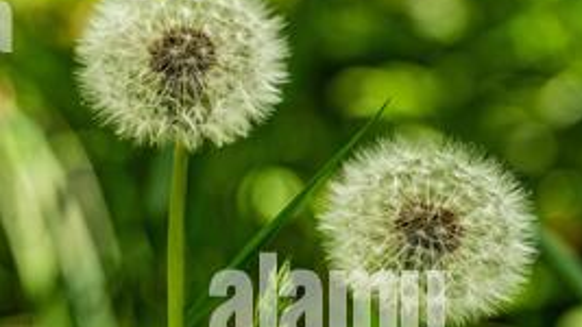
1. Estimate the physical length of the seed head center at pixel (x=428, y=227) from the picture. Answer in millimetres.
14 mm.
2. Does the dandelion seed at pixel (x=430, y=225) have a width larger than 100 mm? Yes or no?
No.
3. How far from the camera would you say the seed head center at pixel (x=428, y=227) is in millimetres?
484 mm.
